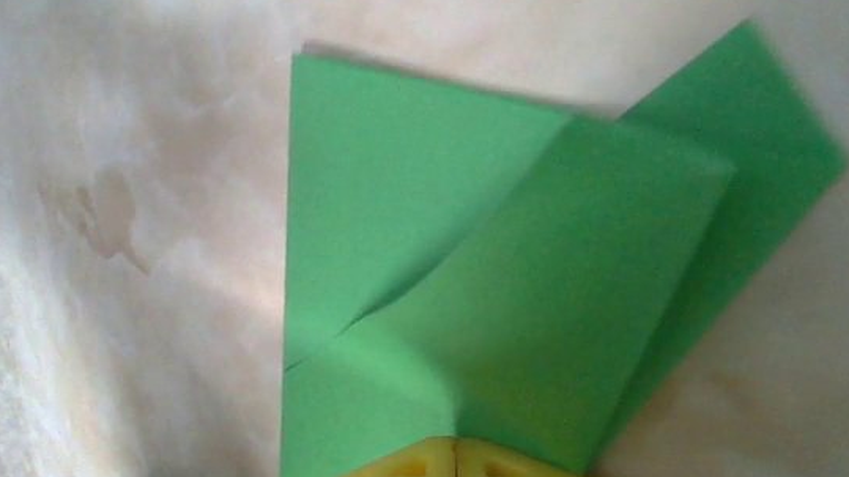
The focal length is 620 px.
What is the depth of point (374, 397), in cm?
10.2
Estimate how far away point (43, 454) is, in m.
0.269
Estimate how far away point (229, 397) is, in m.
0.142
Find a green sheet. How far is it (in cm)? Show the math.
Position in the image: (507, 262)
Edges: (548, 110), (572, 469)
Size in pixels = √((572 − 548)² + (469 − 110)²) = 360 px
Real size ≈ 4.5 cm
Depth = focal length × real size ÷ size in pixels = 620 × 4.5 ÷ 360 = 7.8 cm
